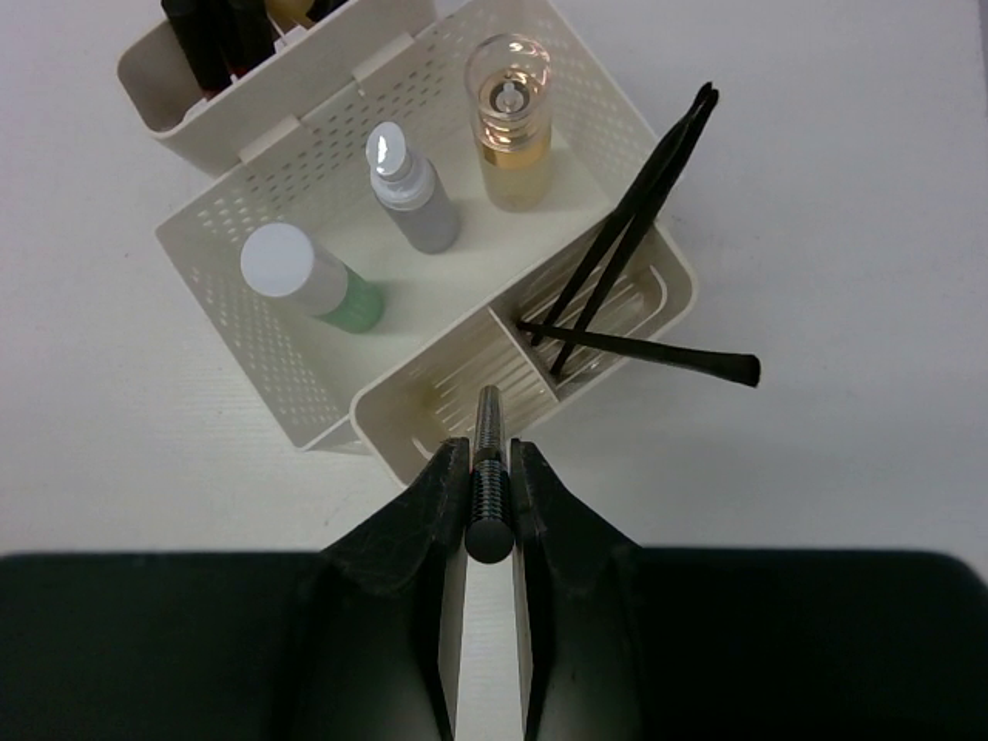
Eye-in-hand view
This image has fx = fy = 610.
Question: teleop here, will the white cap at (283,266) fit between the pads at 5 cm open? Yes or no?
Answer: Yes

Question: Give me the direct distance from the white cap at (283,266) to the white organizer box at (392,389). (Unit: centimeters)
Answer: 6 cm

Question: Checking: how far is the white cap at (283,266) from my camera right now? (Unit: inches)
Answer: 9 in

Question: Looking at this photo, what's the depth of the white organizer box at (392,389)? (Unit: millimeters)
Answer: 228 mm

